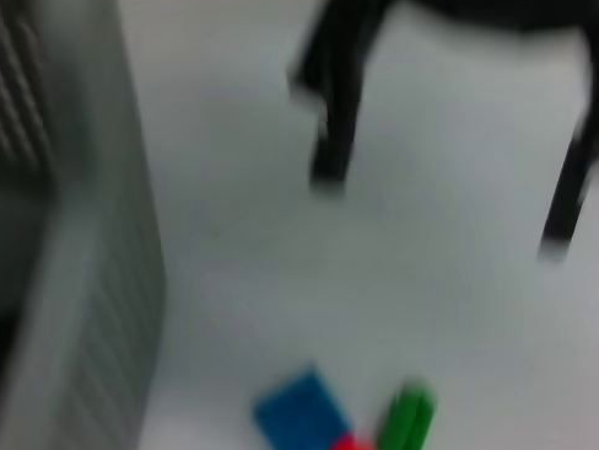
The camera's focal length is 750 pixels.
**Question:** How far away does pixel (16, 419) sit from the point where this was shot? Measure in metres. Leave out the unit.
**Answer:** 0.152

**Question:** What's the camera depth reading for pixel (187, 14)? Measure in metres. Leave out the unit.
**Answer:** 0.415

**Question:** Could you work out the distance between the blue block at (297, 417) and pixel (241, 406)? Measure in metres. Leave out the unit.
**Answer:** 0.025

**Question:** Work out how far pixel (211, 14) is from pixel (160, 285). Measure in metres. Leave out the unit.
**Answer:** 0.191

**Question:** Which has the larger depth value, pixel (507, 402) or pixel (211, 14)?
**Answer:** pixel (211, 14)

